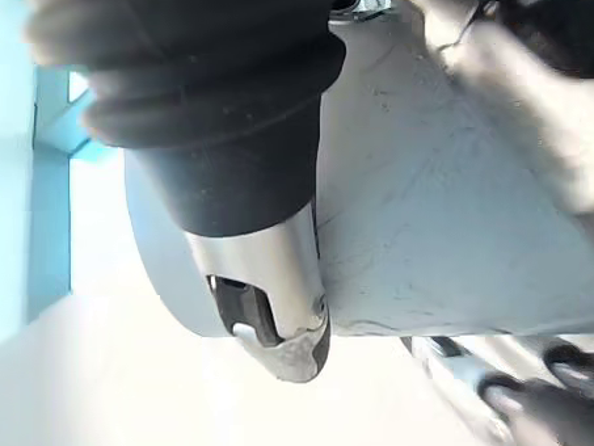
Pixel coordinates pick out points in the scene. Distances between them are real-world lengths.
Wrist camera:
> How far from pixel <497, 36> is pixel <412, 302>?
~5.8 cm
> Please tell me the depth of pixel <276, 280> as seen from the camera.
~7.0 cm
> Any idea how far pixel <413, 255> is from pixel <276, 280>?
~3.3 cm
